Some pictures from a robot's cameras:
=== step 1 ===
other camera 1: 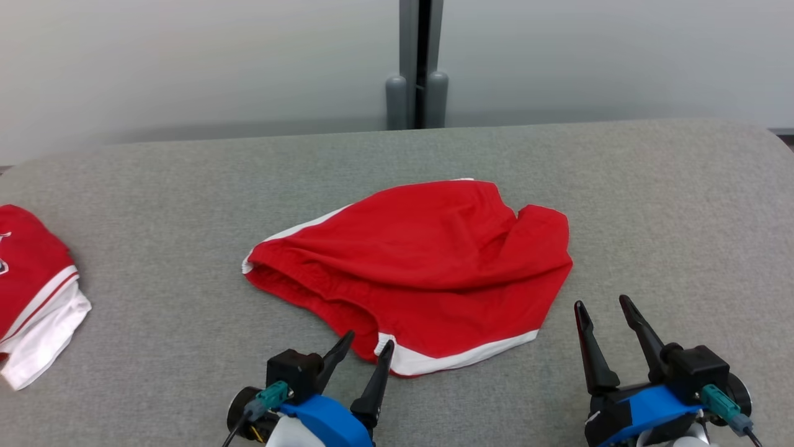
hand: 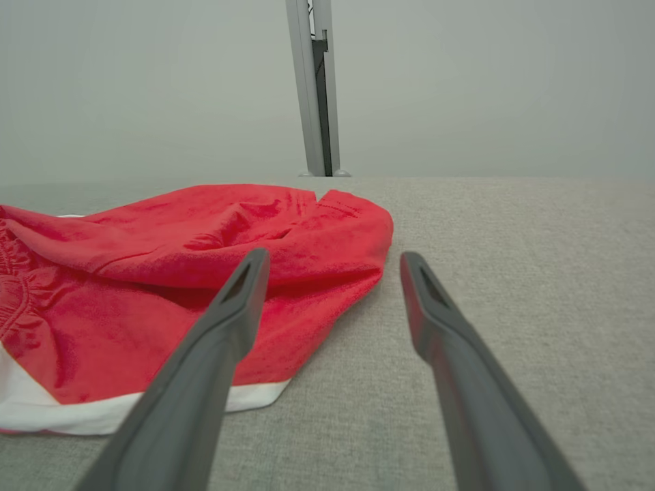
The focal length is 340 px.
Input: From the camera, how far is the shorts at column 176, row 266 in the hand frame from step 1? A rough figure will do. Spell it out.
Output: twenty centimetres
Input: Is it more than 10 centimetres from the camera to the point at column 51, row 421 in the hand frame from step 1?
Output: yes
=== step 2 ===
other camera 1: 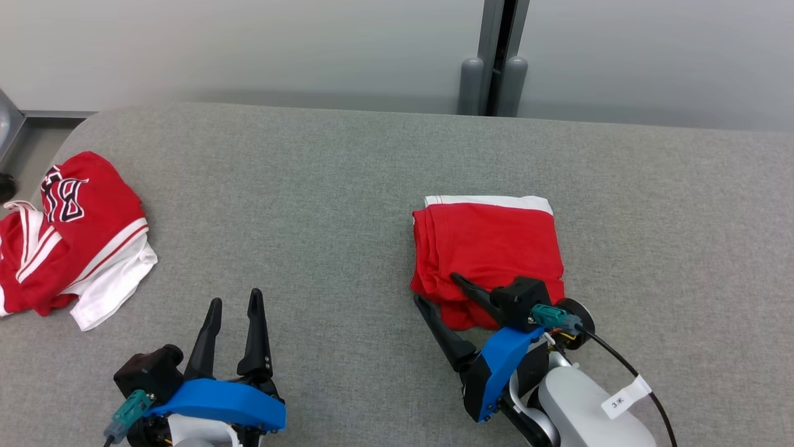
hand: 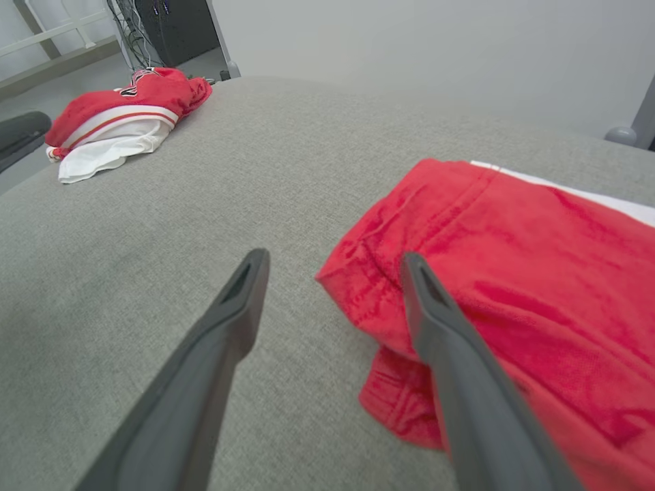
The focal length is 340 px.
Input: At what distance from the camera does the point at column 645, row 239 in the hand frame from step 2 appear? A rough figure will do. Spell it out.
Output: thirteen centimetres
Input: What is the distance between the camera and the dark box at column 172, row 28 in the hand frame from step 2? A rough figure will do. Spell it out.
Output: one hundred eighty centimetres
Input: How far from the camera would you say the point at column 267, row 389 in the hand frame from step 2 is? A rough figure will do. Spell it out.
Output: sixteen centimetres
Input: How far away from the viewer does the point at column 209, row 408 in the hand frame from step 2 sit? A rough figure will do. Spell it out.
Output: seven centimetres
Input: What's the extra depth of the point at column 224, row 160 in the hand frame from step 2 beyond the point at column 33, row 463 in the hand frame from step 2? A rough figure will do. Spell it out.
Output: fifteen centimetres
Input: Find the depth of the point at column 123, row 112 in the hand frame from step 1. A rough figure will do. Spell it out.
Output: seventy centimetres
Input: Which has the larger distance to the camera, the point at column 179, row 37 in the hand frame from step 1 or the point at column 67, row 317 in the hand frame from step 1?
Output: the point at column 179, row 37 in the hand frame from step 1
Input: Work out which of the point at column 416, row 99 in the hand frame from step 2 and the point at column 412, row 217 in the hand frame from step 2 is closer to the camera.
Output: the point at column 412, row 217 in the hand frame from step 2
